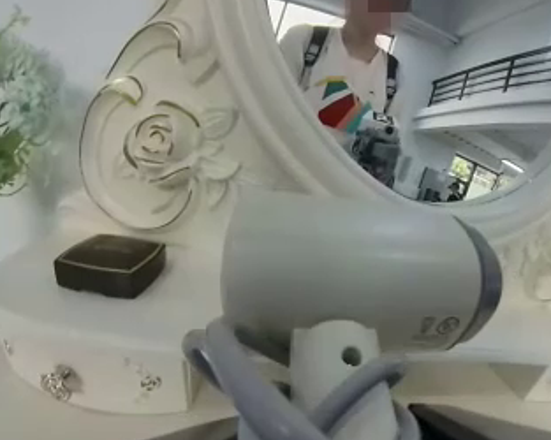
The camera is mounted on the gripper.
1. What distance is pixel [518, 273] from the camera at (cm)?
About 25.8 cm
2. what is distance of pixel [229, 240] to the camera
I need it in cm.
About 9.1 cm
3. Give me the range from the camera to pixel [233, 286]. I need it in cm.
About 8.7 cm
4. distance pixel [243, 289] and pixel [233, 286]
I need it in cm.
About 0.4 cm
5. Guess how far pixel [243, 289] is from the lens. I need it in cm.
About 8.6 cm
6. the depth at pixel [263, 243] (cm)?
About 8.7 cm
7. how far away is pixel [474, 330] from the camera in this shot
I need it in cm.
About 8.1 cm
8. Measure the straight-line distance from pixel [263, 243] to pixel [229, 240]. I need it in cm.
About 1.2 cm
